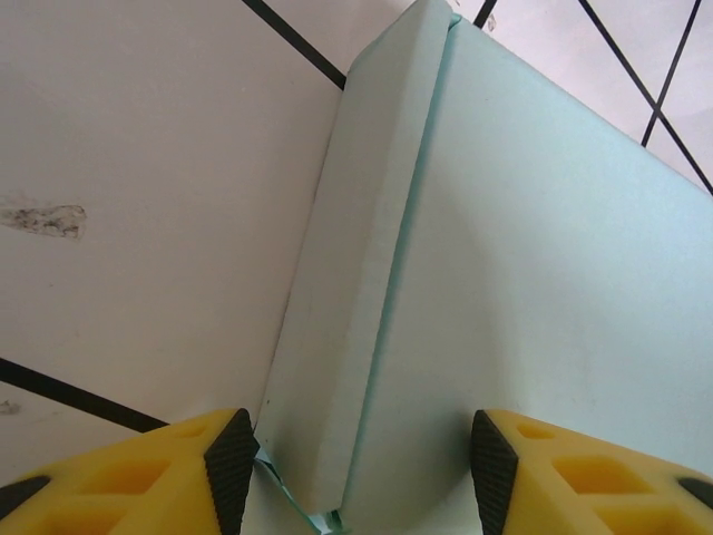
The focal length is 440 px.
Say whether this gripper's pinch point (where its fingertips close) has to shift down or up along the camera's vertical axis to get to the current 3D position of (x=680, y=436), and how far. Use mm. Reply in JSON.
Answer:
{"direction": "down", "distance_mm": 19}

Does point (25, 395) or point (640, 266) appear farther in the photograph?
point (640, 266)

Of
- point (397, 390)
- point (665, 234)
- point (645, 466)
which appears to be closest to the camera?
point (645, 466)

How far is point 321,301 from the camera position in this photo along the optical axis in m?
0.096

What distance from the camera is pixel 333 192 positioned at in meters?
0.108

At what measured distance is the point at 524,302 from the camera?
10.6 cm

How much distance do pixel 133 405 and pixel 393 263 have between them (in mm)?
67

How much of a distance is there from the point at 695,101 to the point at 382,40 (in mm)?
196

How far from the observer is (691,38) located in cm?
21.2

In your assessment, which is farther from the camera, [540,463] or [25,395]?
[25,395]

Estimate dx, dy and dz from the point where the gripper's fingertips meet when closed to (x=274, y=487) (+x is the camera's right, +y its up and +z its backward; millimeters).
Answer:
(-21, -19, -13)

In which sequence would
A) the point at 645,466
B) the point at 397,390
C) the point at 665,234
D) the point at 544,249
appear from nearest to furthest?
the point at 645,466, the point at 397,390, the point at 544,249, the point at 665,234

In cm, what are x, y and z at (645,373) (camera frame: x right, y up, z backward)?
(8.7, -3.1, -13.1)

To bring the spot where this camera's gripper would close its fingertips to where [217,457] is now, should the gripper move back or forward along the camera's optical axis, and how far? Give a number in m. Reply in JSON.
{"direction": "back", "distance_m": 0.019}

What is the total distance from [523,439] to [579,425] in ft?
0.173

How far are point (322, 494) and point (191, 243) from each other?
0.204ft

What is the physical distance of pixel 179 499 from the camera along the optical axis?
0.198 feet

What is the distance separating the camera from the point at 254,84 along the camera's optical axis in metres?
0.110

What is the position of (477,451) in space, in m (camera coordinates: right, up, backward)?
(0.025, -0.037, -0.089)

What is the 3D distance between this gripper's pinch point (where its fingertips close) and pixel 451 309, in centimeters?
3.2

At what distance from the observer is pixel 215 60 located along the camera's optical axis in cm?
10.5

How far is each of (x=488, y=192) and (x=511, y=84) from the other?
0.093 feet

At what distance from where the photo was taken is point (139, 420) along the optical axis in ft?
0.325

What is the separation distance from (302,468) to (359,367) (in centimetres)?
2.2

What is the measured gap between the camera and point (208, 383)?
10.6cm

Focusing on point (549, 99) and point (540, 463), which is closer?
point (540, 463)

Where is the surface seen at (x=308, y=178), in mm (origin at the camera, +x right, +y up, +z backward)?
(-12, 24, -118)
